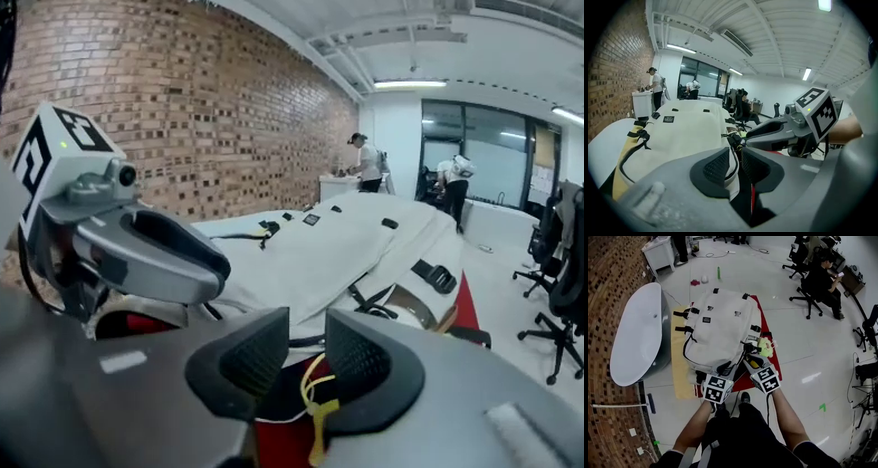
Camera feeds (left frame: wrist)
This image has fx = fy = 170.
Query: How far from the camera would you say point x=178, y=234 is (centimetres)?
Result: 13 cm
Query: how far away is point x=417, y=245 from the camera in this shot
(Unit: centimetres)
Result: 20 cm
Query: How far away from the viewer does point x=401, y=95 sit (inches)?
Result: 94 in
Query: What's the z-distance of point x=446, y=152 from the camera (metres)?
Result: 2.42 m
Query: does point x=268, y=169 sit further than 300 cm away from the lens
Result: no
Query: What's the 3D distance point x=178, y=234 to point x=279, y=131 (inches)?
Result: 71 in
